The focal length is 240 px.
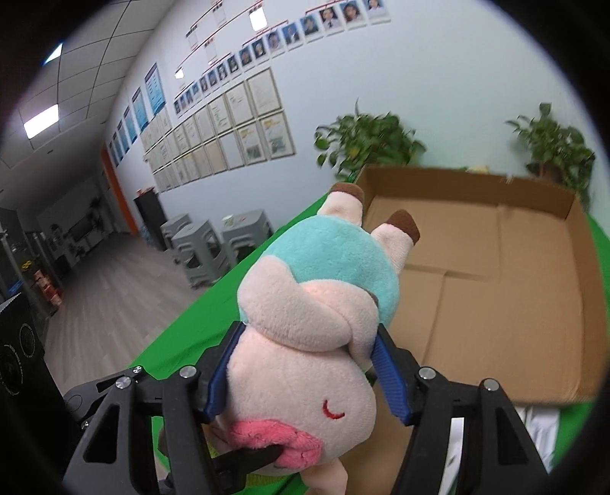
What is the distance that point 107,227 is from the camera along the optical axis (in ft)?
15.152

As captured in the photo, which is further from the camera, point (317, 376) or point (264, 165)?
point (264, 165)

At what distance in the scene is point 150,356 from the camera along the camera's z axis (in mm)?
376

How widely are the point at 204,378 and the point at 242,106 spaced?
69.77 inches

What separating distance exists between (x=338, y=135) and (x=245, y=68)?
882mm

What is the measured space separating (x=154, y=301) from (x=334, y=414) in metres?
2.416

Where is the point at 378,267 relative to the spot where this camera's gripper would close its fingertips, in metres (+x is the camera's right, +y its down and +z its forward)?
(0.040, -0.034, 0.002)

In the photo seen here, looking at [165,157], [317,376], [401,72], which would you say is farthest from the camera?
[165,157]

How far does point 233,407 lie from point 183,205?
9.557ft

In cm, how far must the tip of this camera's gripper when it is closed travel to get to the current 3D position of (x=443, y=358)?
21.3

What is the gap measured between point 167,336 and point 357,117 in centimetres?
118.5

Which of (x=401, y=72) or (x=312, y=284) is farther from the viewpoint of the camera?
(x=401, y=72)

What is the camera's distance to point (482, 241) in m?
0.298

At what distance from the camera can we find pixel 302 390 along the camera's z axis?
79mm

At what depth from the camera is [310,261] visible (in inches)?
4.59

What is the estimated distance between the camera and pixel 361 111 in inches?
40.80

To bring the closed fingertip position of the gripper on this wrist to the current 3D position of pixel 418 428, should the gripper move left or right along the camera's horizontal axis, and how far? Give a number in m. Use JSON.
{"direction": "right", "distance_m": 0.031}

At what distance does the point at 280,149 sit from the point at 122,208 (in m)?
4.676

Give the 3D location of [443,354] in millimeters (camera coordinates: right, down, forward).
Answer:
(168, 112, 239)

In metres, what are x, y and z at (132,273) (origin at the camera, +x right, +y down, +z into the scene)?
(-2.442, 0.137, 2.650)

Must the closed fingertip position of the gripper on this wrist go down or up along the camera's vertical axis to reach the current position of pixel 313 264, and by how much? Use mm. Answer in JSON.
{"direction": "up", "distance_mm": 36}

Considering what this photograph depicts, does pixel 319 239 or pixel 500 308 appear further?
pixel 500 308

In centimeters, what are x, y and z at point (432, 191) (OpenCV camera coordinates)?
(23.0, -13.3, 37.6)

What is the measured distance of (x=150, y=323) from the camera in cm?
168.4

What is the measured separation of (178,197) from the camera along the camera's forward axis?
2475mm

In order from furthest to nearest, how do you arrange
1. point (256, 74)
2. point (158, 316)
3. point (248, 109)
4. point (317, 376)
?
point (158, 316) → point (248, 109) → point (256, 74) → point (317, 376)

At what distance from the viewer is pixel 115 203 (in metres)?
4.025
